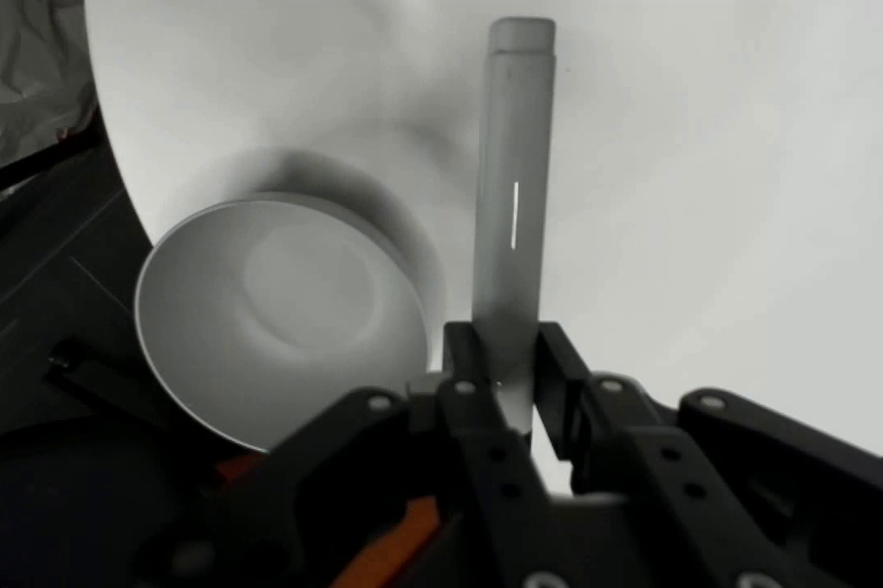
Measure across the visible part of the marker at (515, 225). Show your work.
Actual span ≈ 1.8 cm
Edges: (476, 223), (544, 227)
Apparent span = √((544 − 476)² + (227 − 223)²) = 68 px
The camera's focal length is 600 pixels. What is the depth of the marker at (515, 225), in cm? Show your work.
Depth = focal length × actual span / apparent span = 600 × 1.8 / 68 = 15.9 cm
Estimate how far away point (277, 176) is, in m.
0.364
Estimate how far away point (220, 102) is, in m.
0.345
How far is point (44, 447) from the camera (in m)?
0.975
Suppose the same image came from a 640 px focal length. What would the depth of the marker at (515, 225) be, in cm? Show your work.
Depth = focal length × actual span / apparent span = 640 × 1.8 / 68 = 16.9 cm
